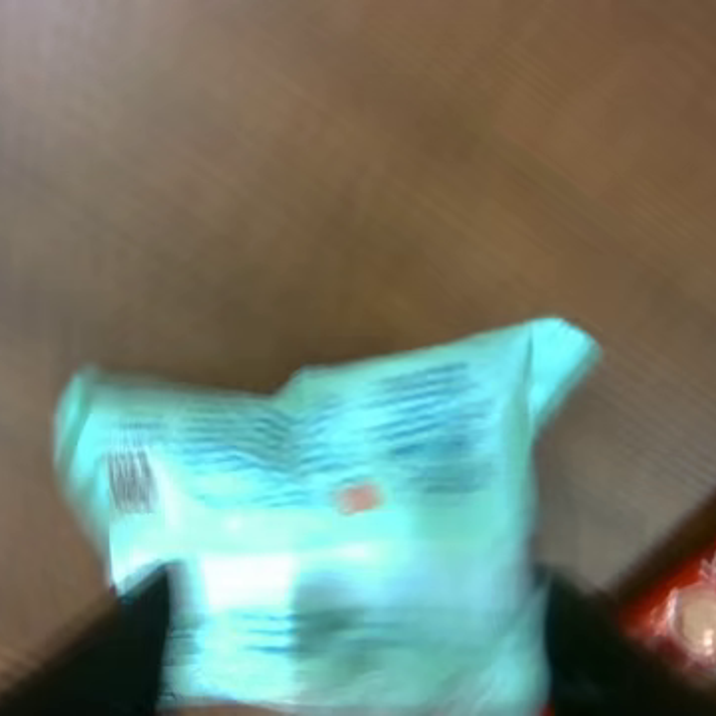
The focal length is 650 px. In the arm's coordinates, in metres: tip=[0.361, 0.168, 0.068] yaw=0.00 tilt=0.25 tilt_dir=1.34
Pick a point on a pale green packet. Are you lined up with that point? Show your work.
Pale green packet: pixel (331, 496)
Where the gripper would land: (344, 466)
Error right in the picture ≈ -0.003 m
Error up in the picture ≈ -0.006 m
Picture right, in the arm's axes = (cos(yaw), sin(yaw)) = (cos(0.00), sin(0.00)) = (1.000, 0.000)
Picture up, in the arm's axes = (-sin(yaw), cos(yaw)) = (0.000, 1.000)
Move = error right × picture right + error up × picture up = -0.003 × (1.000, 0.000) + (-0.006) × (0.000, 1.000) = (-0.003, -0.006) m
New position = tip + move = (0.361, 0.168) + (-0.003, -0.006) = (0.358, 0.162) m
Distance to move = √((-0.003)² + (-0.006)²) = 0.007 m
Lined up (within 0.02 m)? 0.007 < 0.02, so yes
